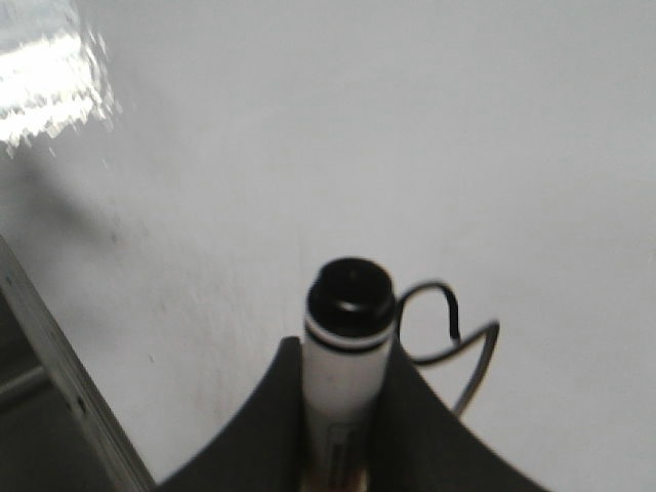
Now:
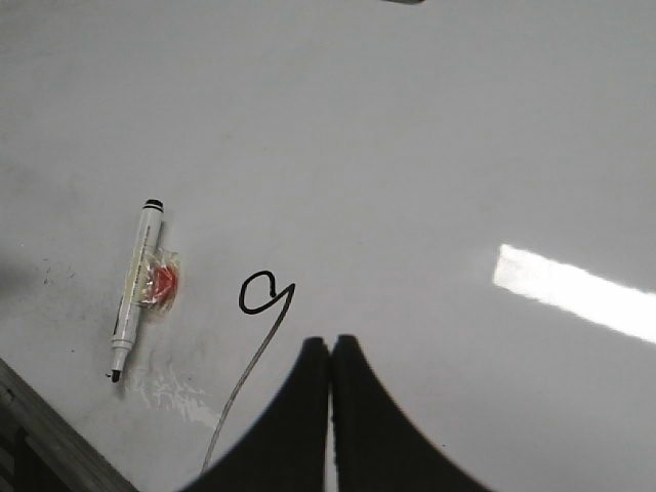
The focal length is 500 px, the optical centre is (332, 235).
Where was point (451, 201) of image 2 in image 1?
out of view
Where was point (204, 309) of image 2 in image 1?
hidden
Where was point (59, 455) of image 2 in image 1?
out of view
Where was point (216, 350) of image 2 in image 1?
hidden
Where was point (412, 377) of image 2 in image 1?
out of view
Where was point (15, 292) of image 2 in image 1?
[79, 248]
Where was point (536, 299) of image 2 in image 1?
out of view
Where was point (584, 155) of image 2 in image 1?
out of view
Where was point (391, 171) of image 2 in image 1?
out of view
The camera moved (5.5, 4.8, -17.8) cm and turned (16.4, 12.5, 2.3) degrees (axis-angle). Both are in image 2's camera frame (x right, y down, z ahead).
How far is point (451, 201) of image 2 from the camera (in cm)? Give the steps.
In image 1: out of view, so can't triangulate
Depth ≈ 35.1 cm
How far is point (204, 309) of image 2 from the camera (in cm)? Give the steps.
In image 1: hidden, so can't triangulate
Depth ≈ 36.9 cm
